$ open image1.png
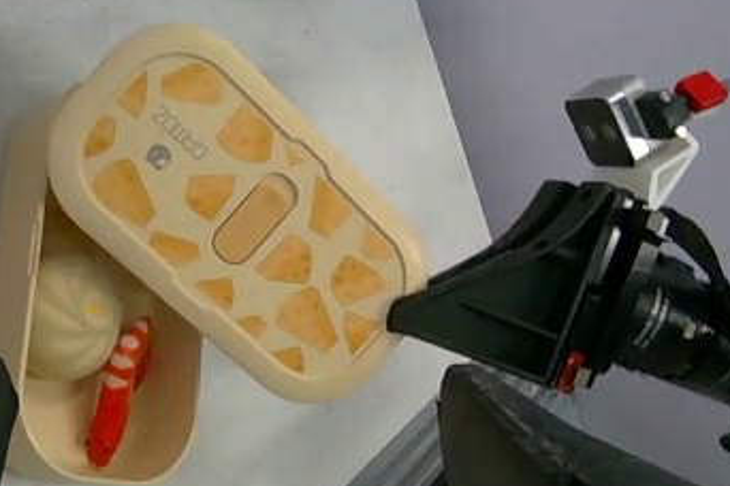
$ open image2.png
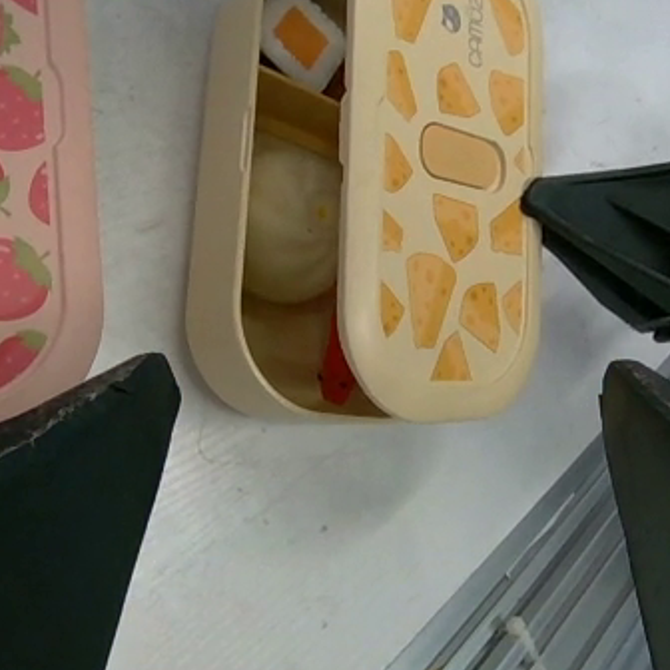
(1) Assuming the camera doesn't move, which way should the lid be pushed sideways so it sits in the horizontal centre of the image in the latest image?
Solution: Left.
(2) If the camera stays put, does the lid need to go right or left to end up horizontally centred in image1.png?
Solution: Right.
